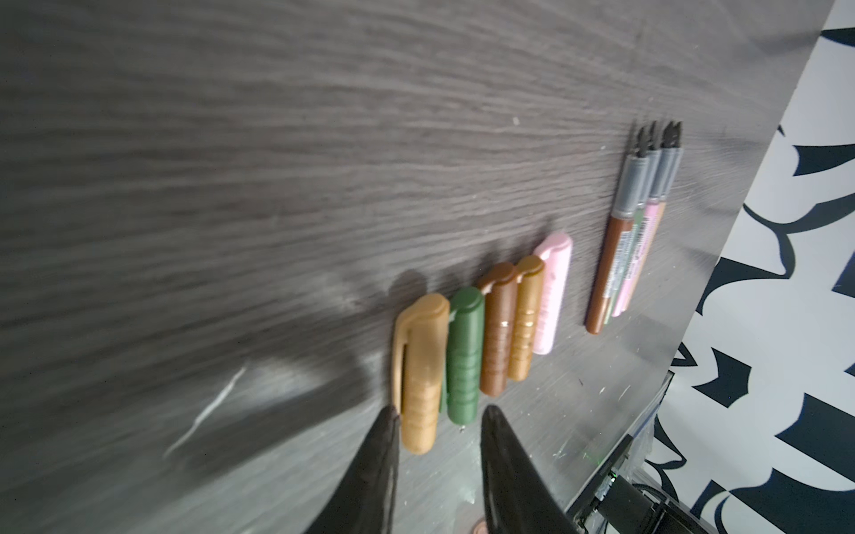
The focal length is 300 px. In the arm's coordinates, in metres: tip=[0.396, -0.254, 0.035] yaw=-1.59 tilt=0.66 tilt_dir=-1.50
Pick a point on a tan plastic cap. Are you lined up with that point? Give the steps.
Tan plastic cap: at (418, 370)
Spot straight below the gripper: (419, 407)
Offset right in the picture ≈ 0.002 m
Offset up in the picture ≈ 0.014 m
Picture right, in the arm's axes = (cos(yaw), sin(yaw)) = (cos(-1.59), sin(-1.59)) = (-0.019, -1.000)
Picture up, in the arm's axes = (-sin(yaw), cos(yaw)) = (1.000, -0.019)
Move = offset right · picture right + offset up · picture up = 0.002 · (-0.019, -1.000) + 0.014 · (1.000, -0.019) = (0.014, -0.002) m
New position = tip + move = (0.396, -0.254) + (0.014, -0.002) = (0.410, -0.256) m
Distance to move = √(0.014² + (-0.002)²) = 0.014 m
Lined up (within 0.02 m)? 0.014 < 0.02, so yes
